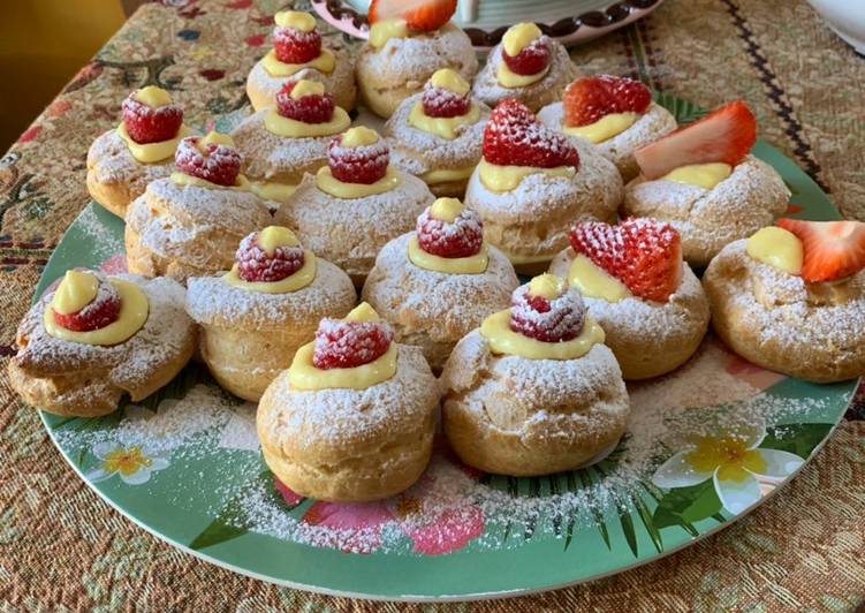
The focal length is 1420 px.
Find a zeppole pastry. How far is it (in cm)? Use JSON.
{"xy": [535, 387], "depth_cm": 45.5}
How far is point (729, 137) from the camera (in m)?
0.57
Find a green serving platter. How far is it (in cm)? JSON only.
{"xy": [452, 505], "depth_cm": 45.8}
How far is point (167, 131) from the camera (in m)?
0.59
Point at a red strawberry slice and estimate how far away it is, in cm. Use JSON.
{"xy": [703, 142], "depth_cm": 57.3}
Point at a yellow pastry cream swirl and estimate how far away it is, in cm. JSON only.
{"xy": [535, 346], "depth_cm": 46.4}
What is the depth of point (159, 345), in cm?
49.7
